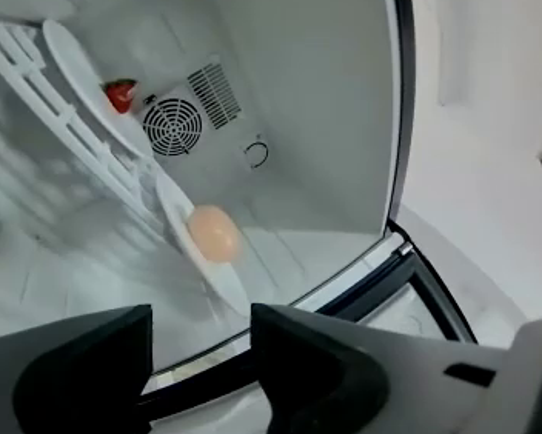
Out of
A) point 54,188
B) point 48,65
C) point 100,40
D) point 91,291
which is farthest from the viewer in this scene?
point 91,291

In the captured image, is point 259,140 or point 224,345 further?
point 259,140

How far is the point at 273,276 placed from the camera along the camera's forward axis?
0.31m

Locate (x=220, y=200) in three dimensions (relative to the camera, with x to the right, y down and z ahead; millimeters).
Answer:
(-86, -28, 397)

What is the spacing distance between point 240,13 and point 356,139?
0.18 m

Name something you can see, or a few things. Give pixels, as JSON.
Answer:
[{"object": "egg", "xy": [210, 233]}, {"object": "white rack", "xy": [45, 96]}]

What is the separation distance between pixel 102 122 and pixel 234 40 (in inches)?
8.63

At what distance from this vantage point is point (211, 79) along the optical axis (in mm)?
264

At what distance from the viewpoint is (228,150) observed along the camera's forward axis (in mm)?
345

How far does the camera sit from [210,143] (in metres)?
0.32

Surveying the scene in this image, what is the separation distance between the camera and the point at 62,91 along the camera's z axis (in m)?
0.09

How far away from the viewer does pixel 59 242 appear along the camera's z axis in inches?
10.24

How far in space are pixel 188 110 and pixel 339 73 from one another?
188 mm

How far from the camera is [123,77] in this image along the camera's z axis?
0.666ft

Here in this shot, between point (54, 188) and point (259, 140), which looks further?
point (259, 140)

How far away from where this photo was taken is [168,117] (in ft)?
0.83

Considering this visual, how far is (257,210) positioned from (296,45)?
247mm

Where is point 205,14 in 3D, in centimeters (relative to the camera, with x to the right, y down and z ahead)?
(-6.3, -23.9, 20.8)
